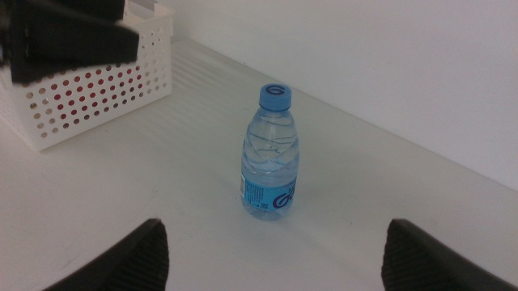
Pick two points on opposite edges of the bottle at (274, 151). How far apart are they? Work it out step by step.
Physical span ≈ 6.0 cm
Edge pixels: (243, 149), (299, 154)
Apparent span = sqrt((299 - 243)^2 + (154 - 149)^2) = 56 px
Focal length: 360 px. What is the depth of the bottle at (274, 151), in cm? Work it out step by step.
Depth = focal length * physical span / apparent span = 360 * 6.0 / 56 = 38.6 cm
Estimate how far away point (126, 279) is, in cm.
8.7
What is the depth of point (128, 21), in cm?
64.0
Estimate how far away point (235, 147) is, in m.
0.541
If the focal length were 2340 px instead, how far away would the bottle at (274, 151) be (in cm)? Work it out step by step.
Depth = focal length * physical span / apparent span = 2340 * 6.0 / 56 = 250.7 cm
